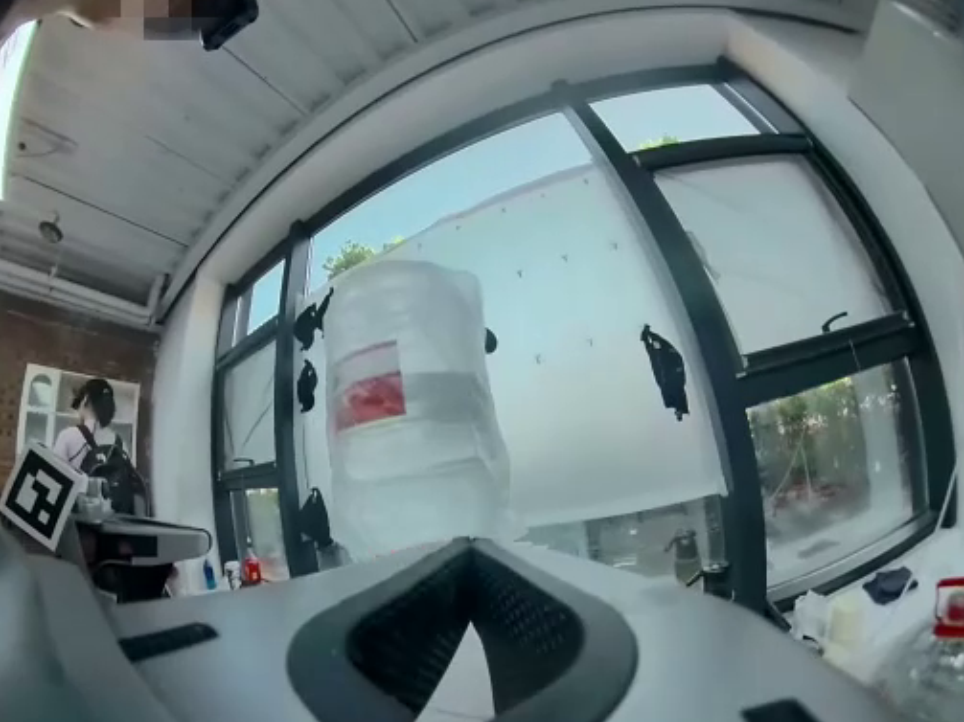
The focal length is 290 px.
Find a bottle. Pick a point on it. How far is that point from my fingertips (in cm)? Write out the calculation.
Where the fingertips would meet: pixel (451, 537), depth ~ 10.7 cm
Bottle: pixel (405, 416), depth ~ 34.5 cm
Forward = object depth - fingertip depth = 34.5 - 10.7 = 23.8 cm
Right of the fingertips ~ -7.1 cm
Down from the fingertips ~ -3.5 cm
Straight-line distance = sqrt(forward**2 + right**2 + down**2) = sqrt(23.8**2 + (-7.1)**2 + (-3.5)**2) = 25.1 cm
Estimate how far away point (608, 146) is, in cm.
82.2
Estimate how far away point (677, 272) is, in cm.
70.7
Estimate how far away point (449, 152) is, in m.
1.289
